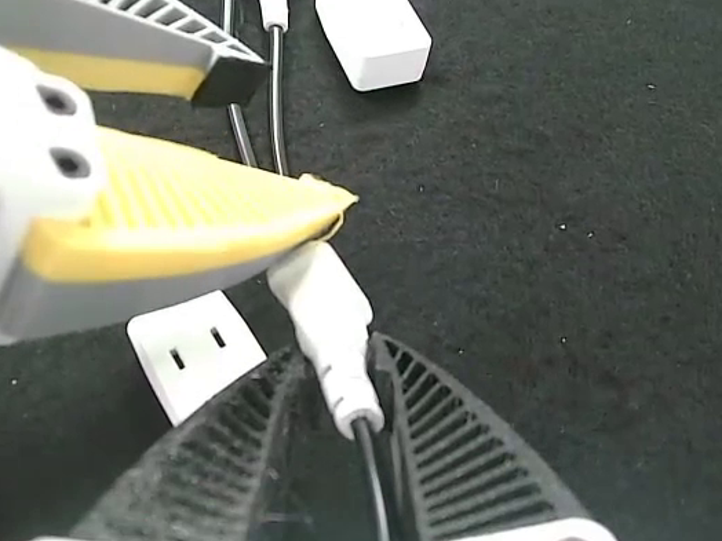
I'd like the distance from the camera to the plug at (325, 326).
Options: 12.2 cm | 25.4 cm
12.2 cm
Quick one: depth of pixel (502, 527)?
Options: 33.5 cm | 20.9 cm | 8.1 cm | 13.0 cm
8.1 cm
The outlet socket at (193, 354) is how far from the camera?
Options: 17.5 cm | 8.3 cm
17.5 cm
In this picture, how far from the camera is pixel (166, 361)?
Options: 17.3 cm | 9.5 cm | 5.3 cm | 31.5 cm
17.3 cm
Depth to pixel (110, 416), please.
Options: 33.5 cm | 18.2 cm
18.2 cm
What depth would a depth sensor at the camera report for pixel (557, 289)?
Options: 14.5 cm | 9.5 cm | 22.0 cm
22.0 cm
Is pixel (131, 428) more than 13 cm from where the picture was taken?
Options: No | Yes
Yes
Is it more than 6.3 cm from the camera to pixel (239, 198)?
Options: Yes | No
Yes
